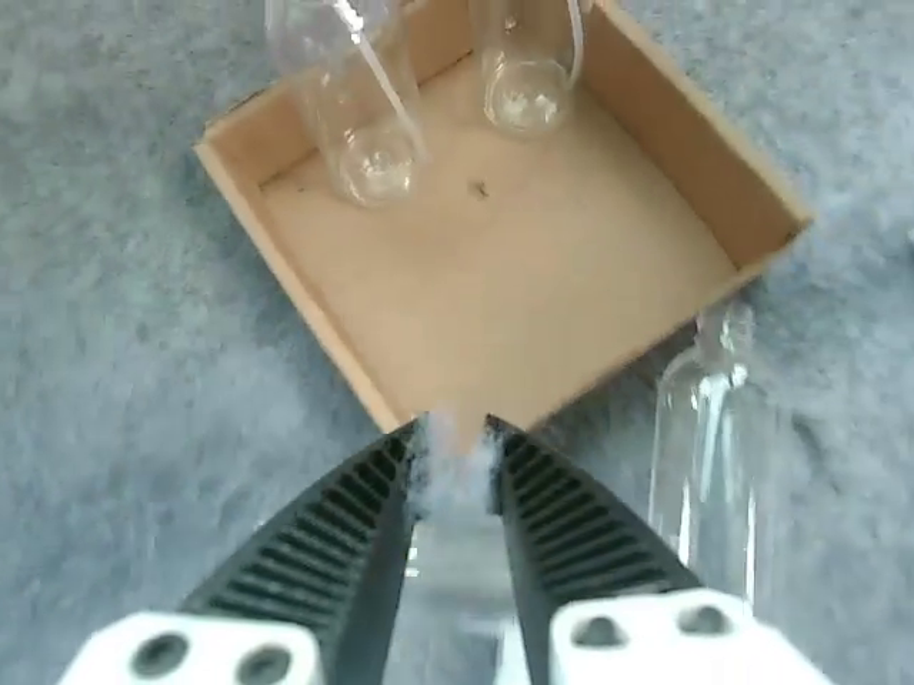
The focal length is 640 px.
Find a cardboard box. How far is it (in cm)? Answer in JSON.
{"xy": [529, 300], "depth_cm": 24.8}
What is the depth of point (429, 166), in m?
0.27
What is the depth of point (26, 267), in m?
0.27
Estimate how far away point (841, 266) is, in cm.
24.3
